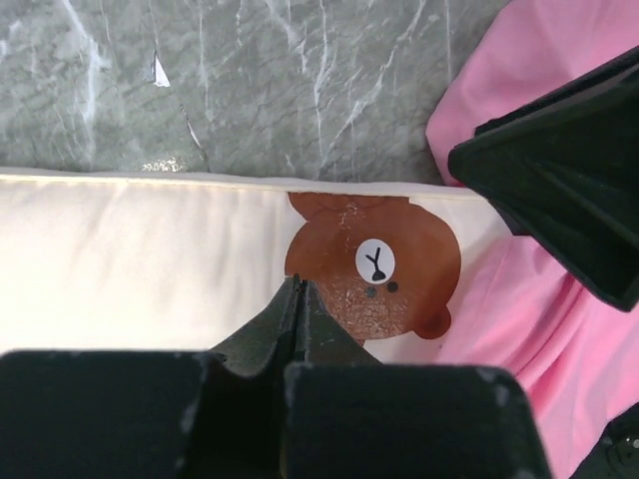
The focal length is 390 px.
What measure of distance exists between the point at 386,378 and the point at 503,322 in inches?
8.23

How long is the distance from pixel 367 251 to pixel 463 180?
0.072m

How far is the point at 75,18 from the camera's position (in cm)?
24.1

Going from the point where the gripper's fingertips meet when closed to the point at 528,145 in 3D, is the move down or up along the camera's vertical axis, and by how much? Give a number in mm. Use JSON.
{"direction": "up", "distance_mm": 49}

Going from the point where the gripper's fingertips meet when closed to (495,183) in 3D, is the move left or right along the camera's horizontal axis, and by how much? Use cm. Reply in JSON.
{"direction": "right", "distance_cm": 7.1}

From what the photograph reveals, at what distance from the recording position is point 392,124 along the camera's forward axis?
297 millimetres

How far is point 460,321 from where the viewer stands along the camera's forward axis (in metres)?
0.217

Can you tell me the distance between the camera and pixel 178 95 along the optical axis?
0.261 m

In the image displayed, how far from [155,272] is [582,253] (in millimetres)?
183

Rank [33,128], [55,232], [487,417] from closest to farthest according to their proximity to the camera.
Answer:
1. [487,417]
2. [55,232]
3. [33,128]

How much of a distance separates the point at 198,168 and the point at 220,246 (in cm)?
9.2

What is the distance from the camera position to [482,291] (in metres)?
0.218

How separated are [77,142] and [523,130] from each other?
258 millimetres

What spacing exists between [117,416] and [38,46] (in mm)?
293

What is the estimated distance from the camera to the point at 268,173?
0.282 metres

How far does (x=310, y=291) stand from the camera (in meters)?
0.129

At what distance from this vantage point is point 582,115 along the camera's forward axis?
10.5 cm

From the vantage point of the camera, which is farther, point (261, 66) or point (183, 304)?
point (261, 66)

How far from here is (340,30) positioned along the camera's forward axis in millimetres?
278

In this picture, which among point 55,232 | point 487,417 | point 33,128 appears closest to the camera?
point 487,417

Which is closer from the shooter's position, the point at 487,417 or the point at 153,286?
the point at 487,417

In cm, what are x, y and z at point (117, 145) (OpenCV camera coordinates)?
(-13.3, -6.4, 25.7)

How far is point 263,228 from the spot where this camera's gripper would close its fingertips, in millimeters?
68

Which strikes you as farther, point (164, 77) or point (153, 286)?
point (164, 77)

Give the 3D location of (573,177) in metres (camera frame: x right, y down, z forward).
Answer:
(0.078, -0.020, 0.117)

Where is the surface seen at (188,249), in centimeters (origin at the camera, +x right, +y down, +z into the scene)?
(-6.7, 0.4, 20.1)

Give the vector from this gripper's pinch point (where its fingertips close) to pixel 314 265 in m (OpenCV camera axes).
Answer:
(0.004, -0.005, 0.058)
